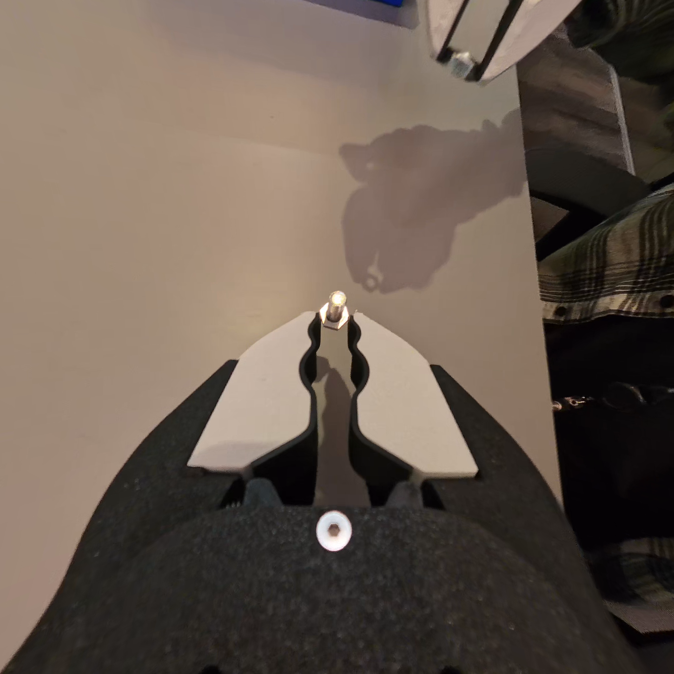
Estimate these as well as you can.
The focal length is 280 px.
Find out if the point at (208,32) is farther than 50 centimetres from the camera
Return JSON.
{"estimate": false}
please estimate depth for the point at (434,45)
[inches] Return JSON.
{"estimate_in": 4.1}
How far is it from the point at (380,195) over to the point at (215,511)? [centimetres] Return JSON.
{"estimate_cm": 26.1}
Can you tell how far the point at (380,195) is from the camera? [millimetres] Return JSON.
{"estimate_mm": 250}
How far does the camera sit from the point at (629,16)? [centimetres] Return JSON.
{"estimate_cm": 18.3}
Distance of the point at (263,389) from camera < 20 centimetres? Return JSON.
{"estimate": true}
